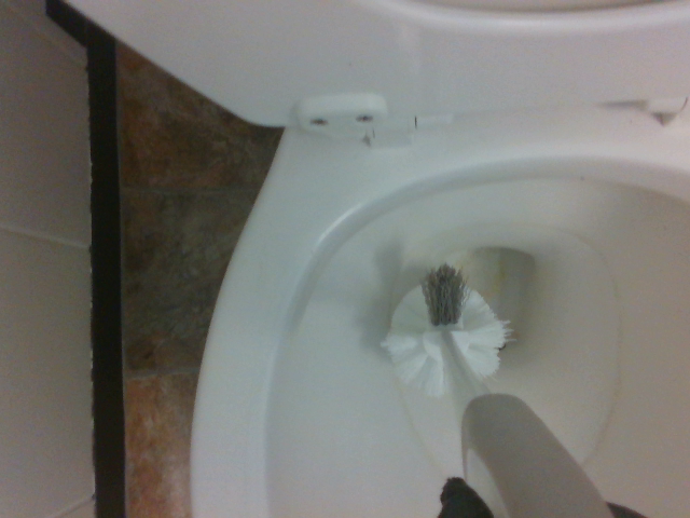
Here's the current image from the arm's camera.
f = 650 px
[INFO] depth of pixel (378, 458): 446 mm
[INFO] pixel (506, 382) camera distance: 526 mm
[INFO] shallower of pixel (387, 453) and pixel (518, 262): pixel (387, 453)
